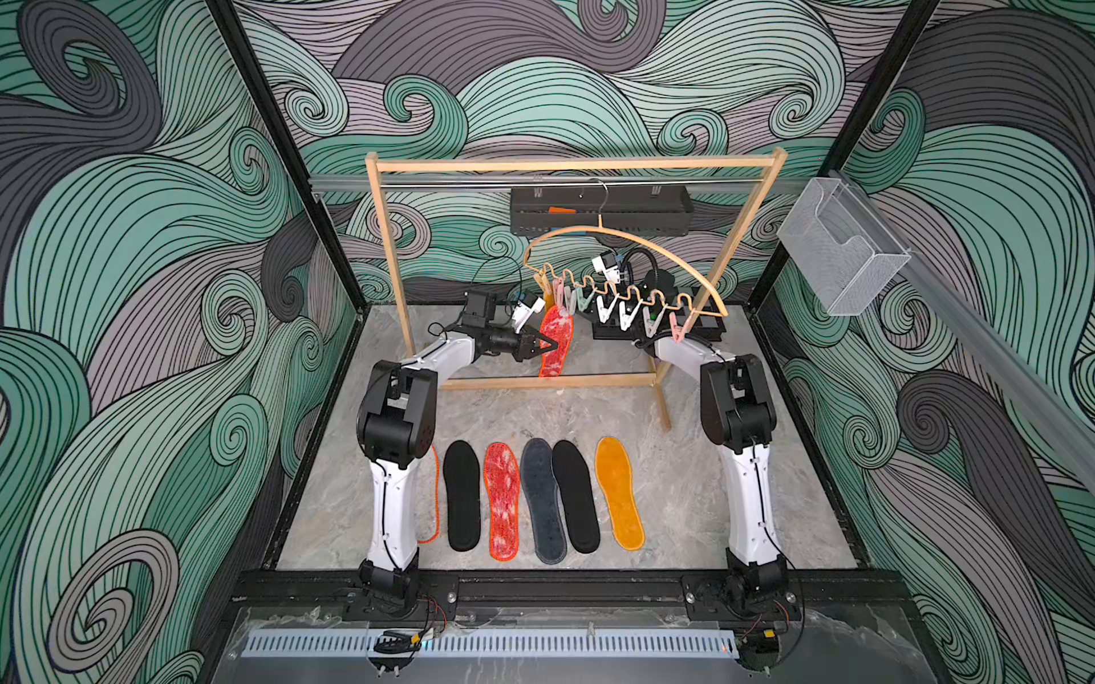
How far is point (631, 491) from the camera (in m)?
0.873
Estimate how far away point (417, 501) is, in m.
0.858
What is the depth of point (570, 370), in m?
1.083
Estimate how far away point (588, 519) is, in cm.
83.2
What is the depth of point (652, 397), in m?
1.034
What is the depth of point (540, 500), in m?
0.863
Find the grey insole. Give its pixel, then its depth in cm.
(540, 480), 89.0 cm
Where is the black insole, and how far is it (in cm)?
(461, 460), 92.6 cm
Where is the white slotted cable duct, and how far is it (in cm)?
(704, 640), 71.3 cm
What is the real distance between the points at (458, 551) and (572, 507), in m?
0.235
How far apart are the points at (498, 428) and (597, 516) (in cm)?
29.3
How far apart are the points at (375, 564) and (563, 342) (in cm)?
54.8
